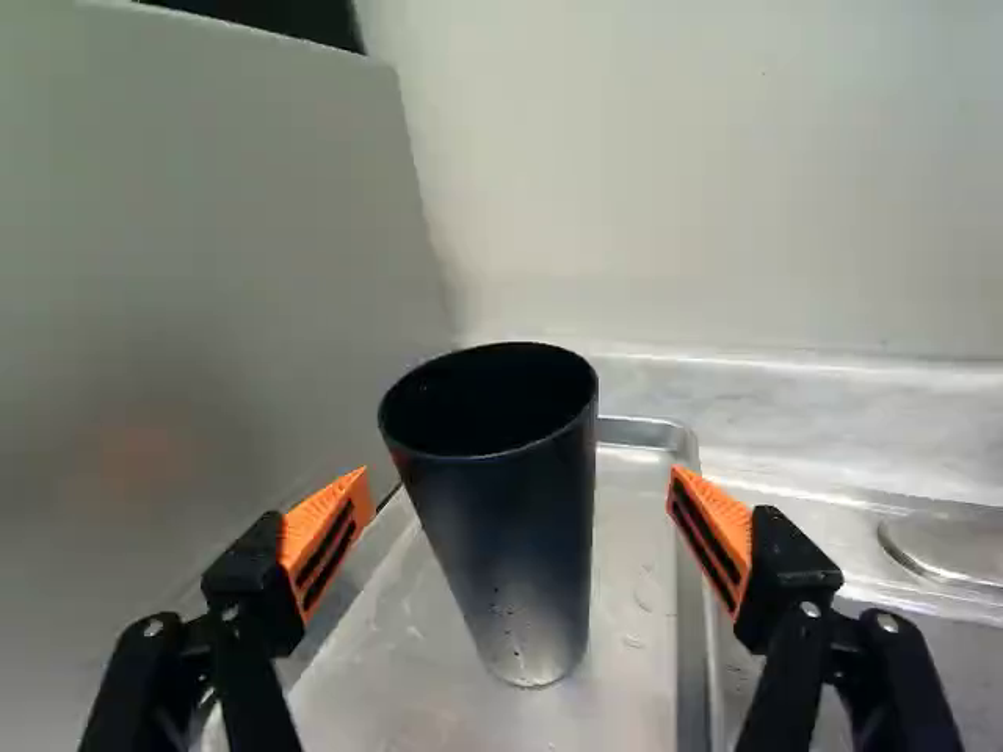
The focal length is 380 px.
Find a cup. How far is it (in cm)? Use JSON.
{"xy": [525, 535], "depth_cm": 13.6}
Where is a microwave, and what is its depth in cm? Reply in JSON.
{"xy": [206, 347], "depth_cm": 17.3}
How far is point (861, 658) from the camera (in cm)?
9.8
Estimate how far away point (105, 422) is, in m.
0.143
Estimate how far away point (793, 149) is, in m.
0.257
